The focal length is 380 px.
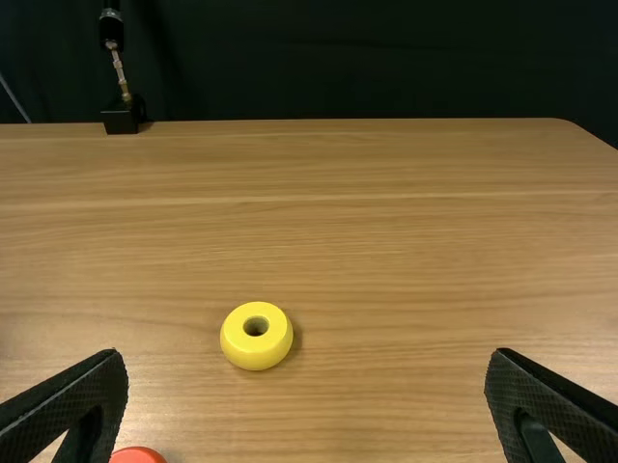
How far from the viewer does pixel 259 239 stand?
35.6 cm

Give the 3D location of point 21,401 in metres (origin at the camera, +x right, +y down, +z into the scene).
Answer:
(-0.050, 0.030, 0.066)

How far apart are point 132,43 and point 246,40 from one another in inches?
7.64

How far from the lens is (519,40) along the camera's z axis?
1.941 feet

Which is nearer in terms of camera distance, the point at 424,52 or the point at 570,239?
the point at 570,239

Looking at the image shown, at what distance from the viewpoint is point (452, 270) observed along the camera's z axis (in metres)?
0.322

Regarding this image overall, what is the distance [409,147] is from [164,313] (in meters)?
0.386

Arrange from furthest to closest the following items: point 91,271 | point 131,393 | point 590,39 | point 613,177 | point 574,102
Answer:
1. point 574,102
2. point 590,39
3. point 613,177
4. point 91,271
5. point 131,393

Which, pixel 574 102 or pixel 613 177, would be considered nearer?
pixel 613 177

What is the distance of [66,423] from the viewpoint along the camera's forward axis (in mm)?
73

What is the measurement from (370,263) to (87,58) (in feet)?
1.988

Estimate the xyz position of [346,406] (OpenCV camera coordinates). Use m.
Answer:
(0.026, 0.106, 0.228)

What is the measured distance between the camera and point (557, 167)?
0.472 m

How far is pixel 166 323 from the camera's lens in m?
0.278

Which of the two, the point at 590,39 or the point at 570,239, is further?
the point at 590,39

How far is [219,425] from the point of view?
218 mm

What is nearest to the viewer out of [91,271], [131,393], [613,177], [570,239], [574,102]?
[131,393]

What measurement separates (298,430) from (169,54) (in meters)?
0.633

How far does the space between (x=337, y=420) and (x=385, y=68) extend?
57.5cm

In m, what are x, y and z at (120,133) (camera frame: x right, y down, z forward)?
(-0.270, -0.148, 0.551)

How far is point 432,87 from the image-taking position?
64.1cm

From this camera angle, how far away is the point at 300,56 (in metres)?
0.625

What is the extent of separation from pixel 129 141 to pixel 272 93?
26.1 centimetres
